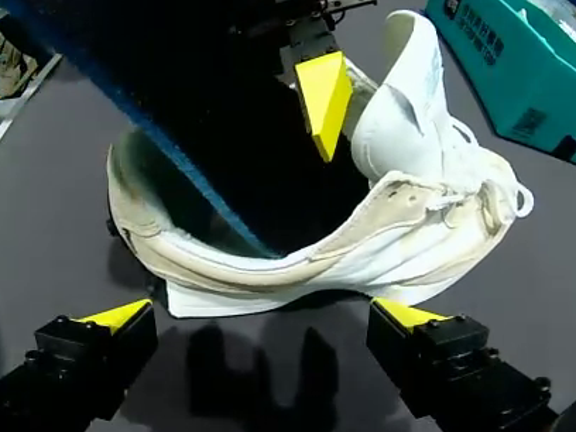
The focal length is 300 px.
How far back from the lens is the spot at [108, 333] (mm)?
74 mm
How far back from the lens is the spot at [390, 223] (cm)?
12.0 cm
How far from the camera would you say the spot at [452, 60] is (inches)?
14.9 in
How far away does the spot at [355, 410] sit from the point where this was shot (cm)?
16.4 cm
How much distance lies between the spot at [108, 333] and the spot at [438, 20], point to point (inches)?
24.7 in
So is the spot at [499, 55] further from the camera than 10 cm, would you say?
Yes
